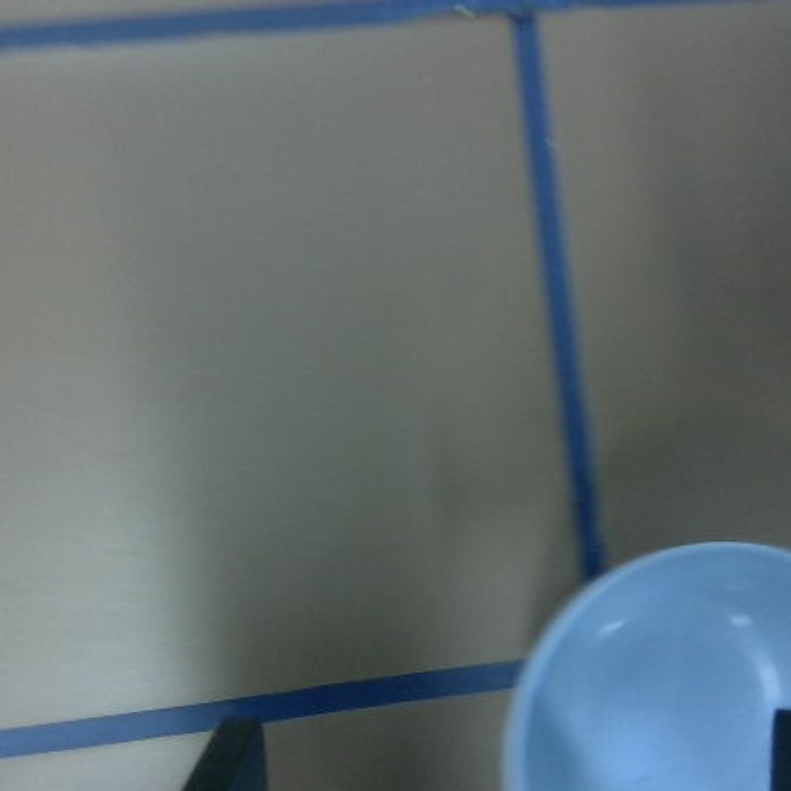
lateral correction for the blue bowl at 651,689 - Right
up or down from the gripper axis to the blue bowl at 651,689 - Down
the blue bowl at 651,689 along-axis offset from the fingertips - 17.1 cm
